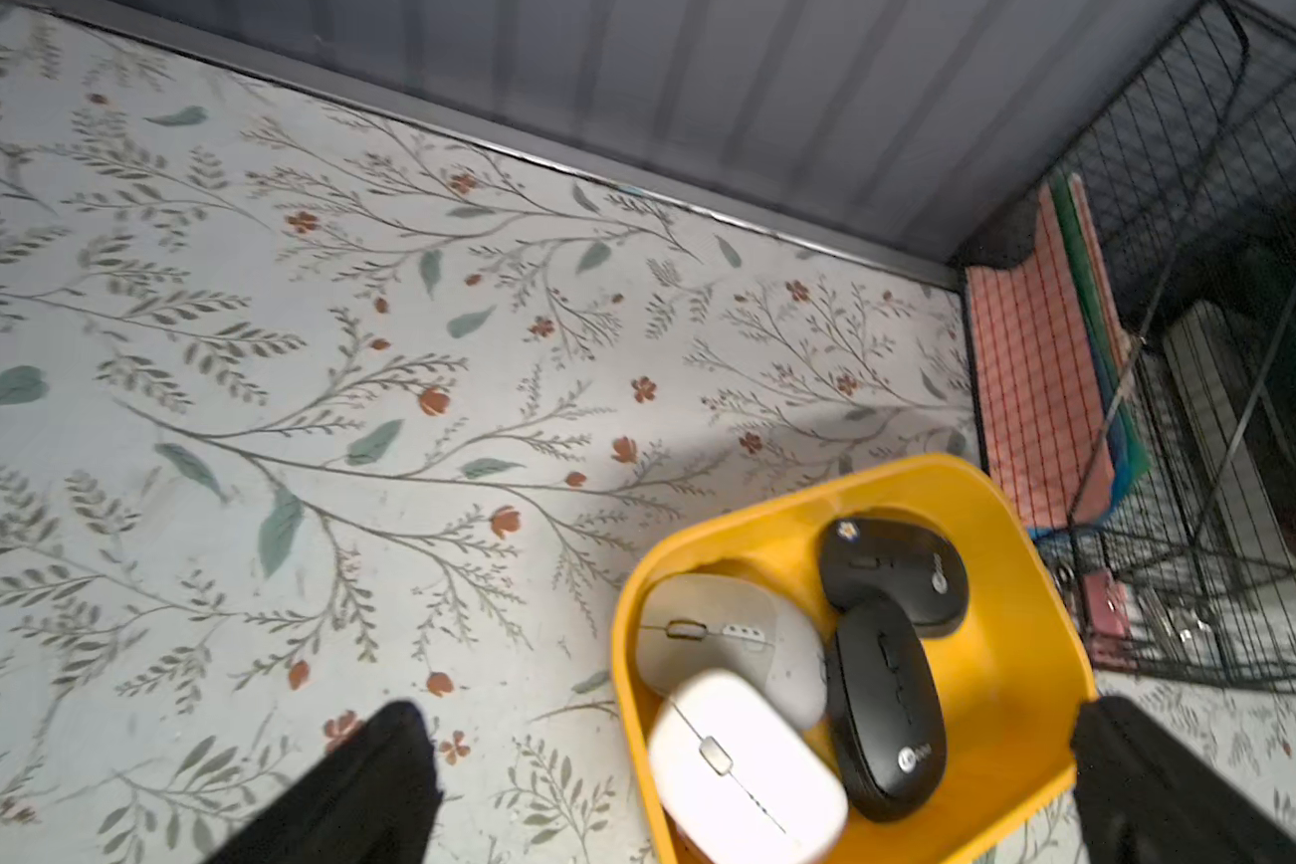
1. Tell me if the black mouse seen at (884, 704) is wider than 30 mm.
yep
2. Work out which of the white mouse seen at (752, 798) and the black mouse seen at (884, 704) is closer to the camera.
the white mouse
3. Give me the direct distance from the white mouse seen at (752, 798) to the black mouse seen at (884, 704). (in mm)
81 mm
